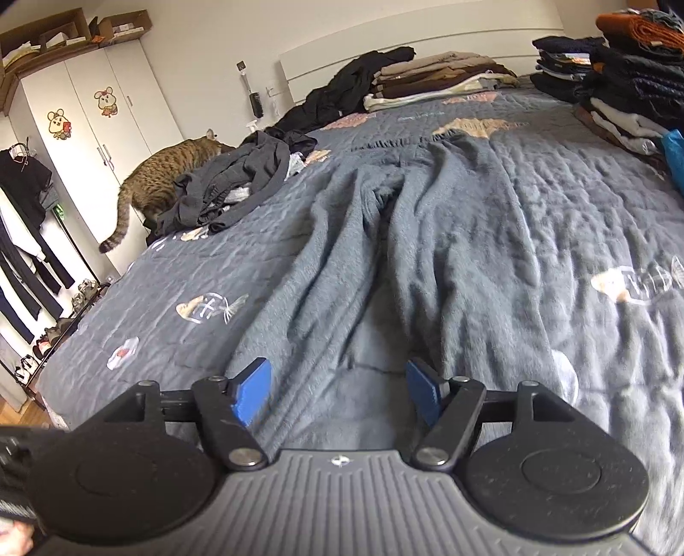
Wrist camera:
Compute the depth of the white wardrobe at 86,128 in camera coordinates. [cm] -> Around 142.7 cm
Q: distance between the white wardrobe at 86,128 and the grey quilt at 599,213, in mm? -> Around 2526 mm
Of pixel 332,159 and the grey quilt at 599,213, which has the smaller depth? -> The grey quilt at 599,213
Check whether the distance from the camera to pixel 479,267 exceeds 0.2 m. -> Yes
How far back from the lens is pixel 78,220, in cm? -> Around 155.9 cm
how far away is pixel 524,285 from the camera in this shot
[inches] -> Around 10.6 in
